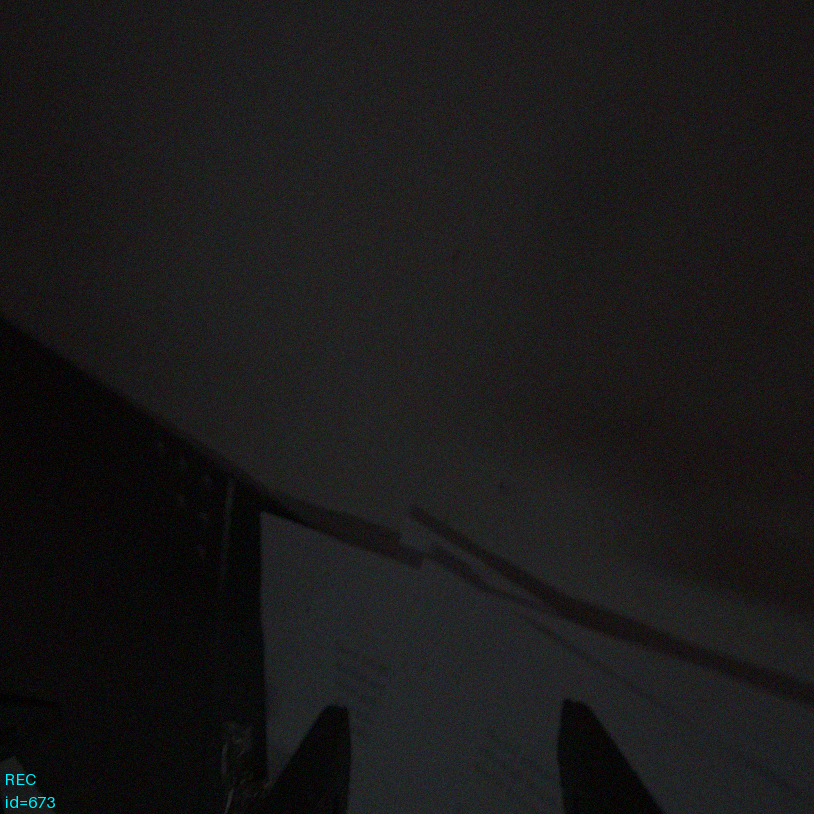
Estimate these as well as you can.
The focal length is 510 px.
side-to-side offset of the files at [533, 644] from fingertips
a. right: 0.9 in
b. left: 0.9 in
a. right: 0.9 in
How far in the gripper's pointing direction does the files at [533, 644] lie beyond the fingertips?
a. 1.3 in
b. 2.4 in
a. 1.3 in
